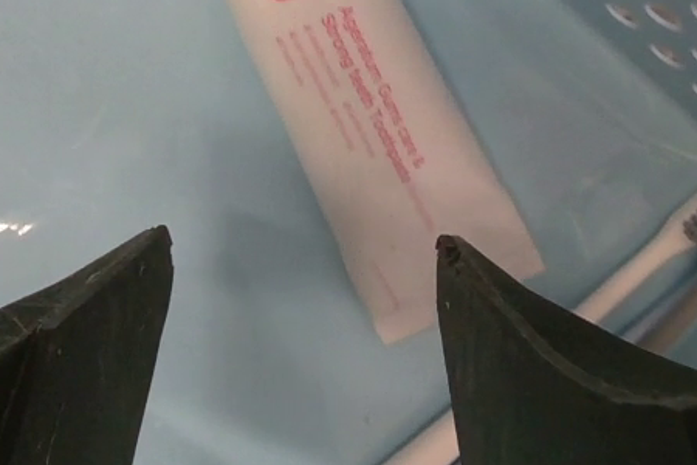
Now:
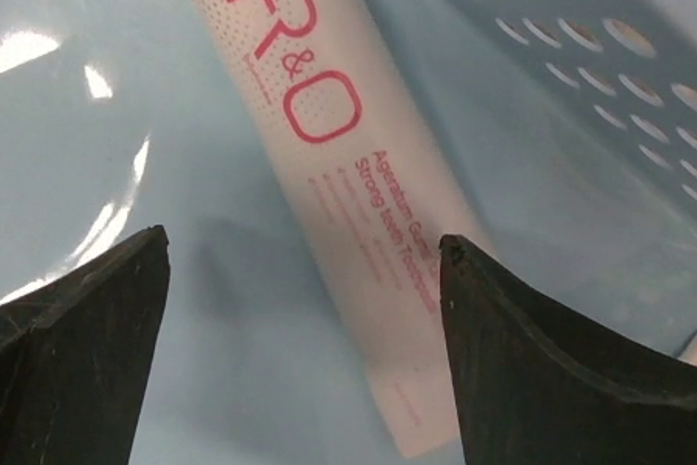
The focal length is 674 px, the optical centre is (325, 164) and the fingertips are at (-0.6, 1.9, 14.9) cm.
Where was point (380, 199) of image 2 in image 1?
[348, 59]
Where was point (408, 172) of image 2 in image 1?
[377, 37]
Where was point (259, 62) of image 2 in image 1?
out of view
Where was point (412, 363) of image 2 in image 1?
[389, 239]
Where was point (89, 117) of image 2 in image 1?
out of view
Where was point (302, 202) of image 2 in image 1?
[272, 66]
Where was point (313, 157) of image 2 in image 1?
[279, 14]
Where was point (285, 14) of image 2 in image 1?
out of view
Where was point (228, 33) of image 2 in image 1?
out of view
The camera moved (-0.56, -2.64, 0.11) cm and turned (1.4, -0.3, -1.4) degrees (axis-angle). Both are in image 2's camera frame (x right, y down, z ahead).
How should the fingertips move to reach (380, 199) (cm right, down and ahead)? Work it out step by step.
Same point in image 1: (348, 59)
Lens distortion: small
Corrected for the turn = (348, 59) rotated by (-1.4, 0.3, 1.4) degrees = (354, 76)
Disparity in y = 76 - 199 = -123 px
Pixels from centre = 76 - 164 = -88 px
Depth = (focal length * move down - pixels from centre * move ahead) / disparity = (674 * (-2.64) - (-88) * 0.11) / (-123) = (-1779.36 - (-9.68)) / (-123) = -1769.68 / (-123) = 14.4 cm
Right of the camera = (x - centre x) * depth / focal length = (380 - 325) * 14.4 / 674 = 1.2 cm
Down from the camera = (y - centre y) * depth / focal length = (199 - 164) * 14.4 / 674 = 0.7 cm
From the fingertips = (right, down, depth) - fingertips = (1.2, 0.7, 14.4) - (-0.6, 1.9, 14.9) = (1.8, -1.2, -0.5) cm
If I closed now, would that point be between the fingertips? maybe
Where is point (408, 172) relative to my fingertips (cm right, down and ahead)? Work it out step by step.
Same point in image 1: (377, 37)
Lens distortion: small
Corrected for the turn = (377, 37) rotated by (-1.4, 0.3, 1.4) degrees = (383, 55)
Disparity in y = 55 - 172 = -117 px
Pixels from centre = 55 - 164 = -109 px
Depth = (focal length * move down - pixels from centre * move ahead) / disparity = (674 * (-2.64) - (-109) * 0.11) / (-117) = (-1779.36 - (-11.99)) / (-117) = -1767.37 / (-117) = 15.1 cm
Right of the camera = (x - centre x) * depth / focal length = (408 - 325) * 15.1 / 674 = 1.9 cm
Down from the camera = (y - centre y) * depth / focal length = (172 - 164) * 15.1 / 674 = 0.2 cm
From the fingertips = (right, down, depth) - fingertips = (1.9, 0.2, 15.1) - (-0.6, 1.9, 14.9) = (2.5, -1.7, 0.2) cm
If I closed now, would that point be between the fingertips? maybe
